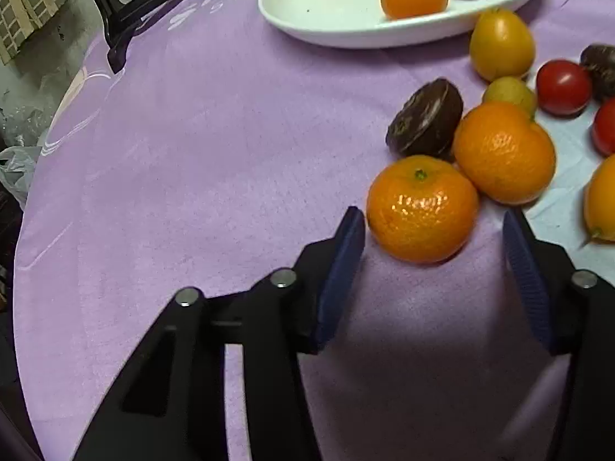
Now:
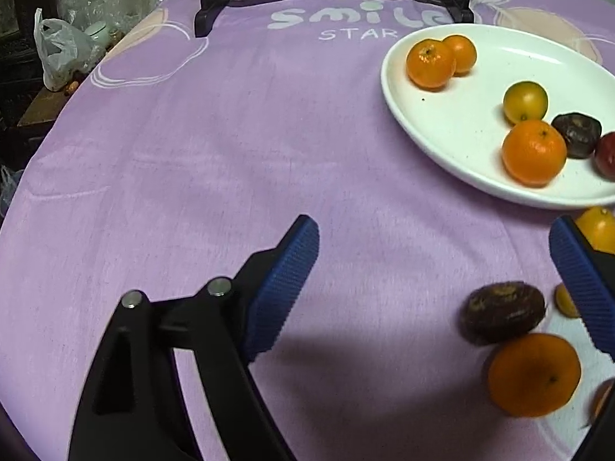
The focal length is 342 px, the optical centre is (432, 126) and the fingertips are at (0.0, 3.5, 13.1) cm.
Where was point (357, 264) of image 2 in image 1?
[272, 159]
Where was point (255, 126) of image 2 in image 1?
[173, 101]
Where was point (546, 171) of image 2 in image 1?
[429, 1]
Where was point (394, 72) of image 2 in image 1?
[271, 0]
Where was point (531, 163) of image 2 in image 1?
[409, 0]
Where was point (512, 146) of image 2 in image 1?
out of view
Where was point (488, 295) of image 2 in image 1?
[401, 116]
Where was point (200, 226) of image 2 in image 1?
[143, 197]
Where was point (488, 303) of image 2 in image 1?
[404, 122]
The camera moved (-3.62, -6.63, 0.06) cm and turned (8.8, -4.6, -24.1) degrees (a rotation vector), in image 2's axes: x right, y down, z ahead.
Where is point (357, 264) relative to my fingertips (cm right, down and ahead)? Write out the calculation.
In image 1: (272, 159)
Lens distortion: too large to triangulate
Depth by eye ≈ 17.3 cm
Right of the camera ≈ -4.1 cm
Down from the camera ≈ 7.6 cm
Offset = (right, down, depth) - fingertips = (-4.1, 7.6, 17.3) - (0.0, 3.5, 13.1) = (-4.1, 4.1, 4.2) cm
Is that point where the fingertips would close? no
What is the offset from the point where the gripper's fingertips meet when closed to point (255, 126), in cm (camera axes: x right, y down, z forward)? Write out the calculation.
In image 1: (173, 101)
Lens distortion: too large to triangulate
Depth by eye ≈ 23.5 cm
Right of the camera ≈ -13.5 cm
Down from the camera ≈ 0.0 cm
Offset = (right, down, depth) - fingertips = (-13.5, 0.0, 23.5) - (0.0, 3.5, 13.1) = (-13.5, -3.5, 10.4) cm
Is that point where the fingertips would close? no
